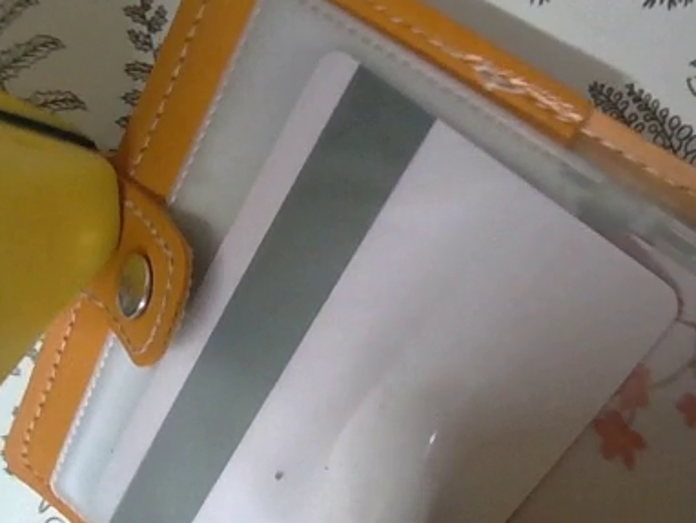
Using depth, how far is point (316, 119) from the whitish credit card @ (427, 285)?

2.7 centimetres

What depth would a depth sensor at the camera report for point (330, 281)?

9.6 centimetres

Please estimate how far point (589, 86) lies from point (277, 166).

4.2 centimetres

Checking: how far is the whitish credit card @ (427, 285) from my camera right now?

9.0 centimetres

